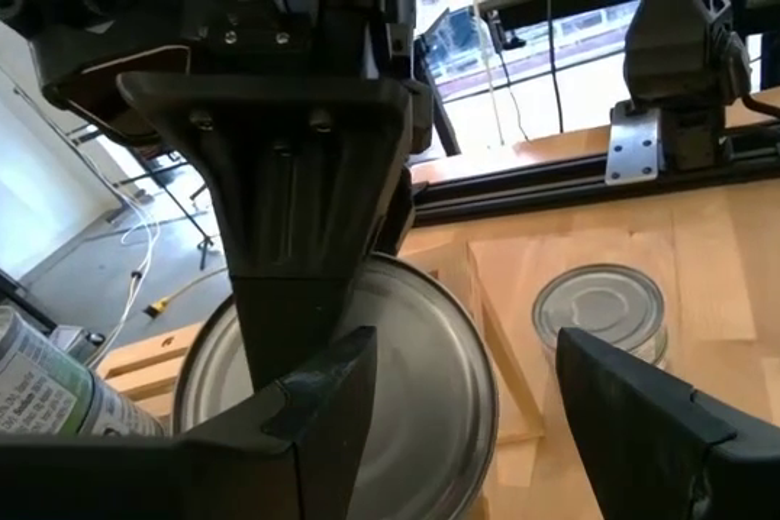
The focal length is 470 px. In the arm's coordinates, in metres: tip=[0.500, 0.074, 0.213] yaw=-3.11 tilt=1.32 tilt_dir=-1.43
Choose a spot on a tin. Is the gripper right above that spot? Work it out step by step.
Tin: at (32, 391)
Going straight down, the gripper lands: below the image
Error right in the image ≈ -0.114 m
Error up in the image ≈ 0.002 m
Image right, in the arm's axes = (cos(yaw), sin(yaw)) = (cos(-3.11), sin(-3.11)) = (-1.000, -0.032)
Image up, in the arm's axes = (-sin(yaw), cos(yaw)) = (0.032, -1.000)
Move = error right * image right + error up * image up = -0.114 * (-1.000, -0.032) + 0.002 * (0.032, -1.000) = (0.114, 0.002) m
Goal = tip + move = (0.500, 0.074) + (0.114, 0.002) = (0.614, 0.076) m
Distance to move = sqrt(0.114^2 + 0.002^2) = 0.114 m
Lined up (within 0.02 m)? 0.114 >= 0.02, so no
